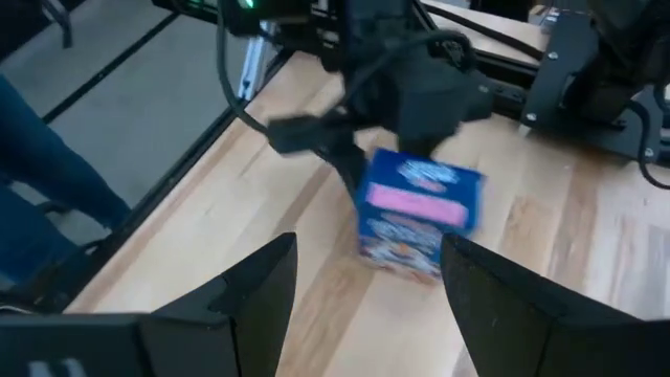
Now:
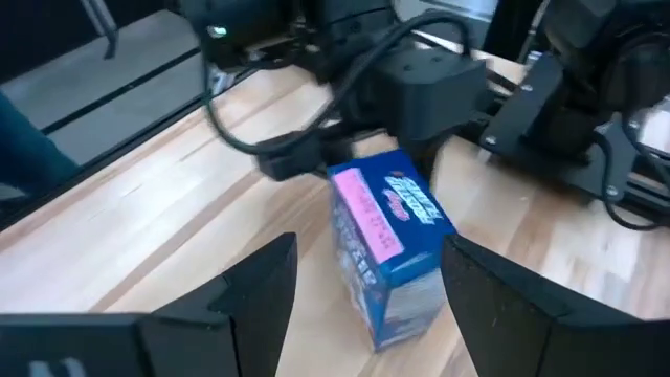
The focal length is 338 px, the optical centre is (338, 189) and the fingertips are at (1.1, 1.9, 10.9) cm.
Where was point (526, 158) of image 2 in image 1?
[564, 130]
